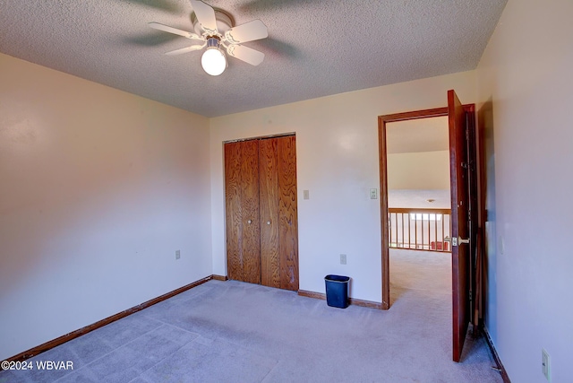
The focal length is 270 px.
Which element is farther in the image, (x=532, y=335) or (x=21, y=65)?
(x=21, y=65)

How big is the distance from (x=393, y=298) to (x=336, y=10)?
3019 millimetres

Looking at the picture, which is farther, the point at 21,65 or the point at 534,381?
the point at 21,65

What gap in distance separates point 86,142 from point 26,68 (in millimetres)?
689

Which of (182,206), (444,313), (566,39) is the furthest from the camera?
(182,206)

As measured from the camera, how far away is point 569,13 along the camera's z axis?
0.97 m

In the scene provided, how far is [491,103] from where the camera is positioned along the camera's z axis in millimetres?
2061

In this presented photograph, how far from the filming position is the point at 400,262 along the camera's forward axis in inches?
189

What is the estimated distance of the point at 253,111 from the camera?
3.73 metres

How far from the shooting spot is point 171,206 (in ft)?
11.3

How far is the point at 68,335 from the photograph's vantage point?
7.95 ft

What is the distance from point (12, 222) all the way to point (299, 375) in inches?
98.6

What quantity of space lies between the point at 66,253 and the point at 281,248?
2251mm

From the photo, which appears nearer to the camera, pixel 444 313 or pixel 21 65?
pixel 21 65

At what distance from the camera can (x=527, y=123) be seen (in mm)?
1390

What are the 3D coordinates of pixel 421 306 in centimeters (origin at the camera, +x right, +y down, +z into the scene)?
(150, 128, 300)

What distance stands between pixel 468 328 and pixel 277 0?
311 cm

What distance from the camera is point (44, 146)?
7.61 feet

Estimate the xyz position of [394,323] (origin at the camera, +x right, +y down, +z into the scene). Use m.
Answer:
(1.05, 1.29, 2.63)

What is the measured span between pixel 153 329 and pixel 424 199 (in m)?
7.27

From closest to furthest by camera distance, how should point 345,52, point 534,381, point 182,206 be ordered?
point 534,381 → point 345,52 → point 182,206

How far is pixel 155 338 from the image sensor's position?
7.97 feet

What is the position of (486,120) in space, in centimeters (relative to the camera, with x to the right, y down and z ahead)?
(165, -58, 222)
